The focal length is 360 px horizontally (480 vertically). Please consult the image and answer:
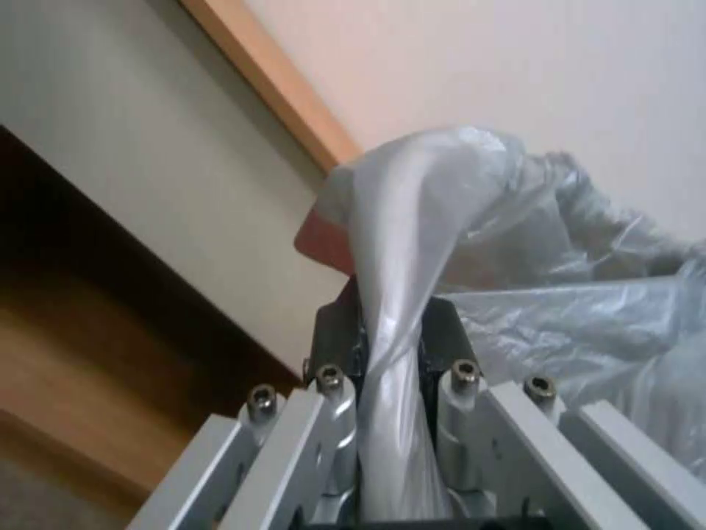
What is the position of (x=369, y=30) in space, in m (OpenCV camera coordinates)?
(0.028, -0.276, 0.546)

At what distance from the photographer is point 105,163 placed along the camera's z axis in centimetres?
29.5

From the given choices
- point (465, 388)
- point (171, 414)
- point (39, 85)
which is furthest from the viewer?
point (171, 414)

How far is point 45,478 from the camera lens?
407mm

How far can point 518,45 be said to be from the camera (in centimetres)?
56.5

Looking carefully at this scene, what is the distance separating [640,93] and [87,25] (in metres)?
0.78

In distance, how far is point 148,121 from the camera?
0.949 feet

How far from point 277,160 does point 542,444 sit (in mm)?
278

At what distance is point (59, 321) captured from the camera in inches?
18.20

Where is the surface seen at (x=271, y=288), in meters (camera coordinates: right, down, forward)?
(-0.079, 0.014, 0.356)

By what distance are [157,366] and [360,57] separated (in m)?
0.48

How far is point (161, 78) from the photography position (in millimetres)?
279

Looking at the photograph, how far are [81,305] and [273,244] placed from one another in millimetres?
349

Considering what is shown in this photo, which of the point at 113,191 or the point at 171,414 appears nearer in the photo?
the point at 113,191

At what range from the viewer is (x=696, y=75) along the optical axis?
60.3 centimetres

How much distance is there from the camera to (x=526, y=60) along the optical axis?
1.887 feet

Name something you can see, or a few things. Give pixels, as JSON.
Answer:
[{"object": "film", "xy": [390, 243]}]

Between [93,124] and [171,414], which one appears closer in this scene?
[93,124]
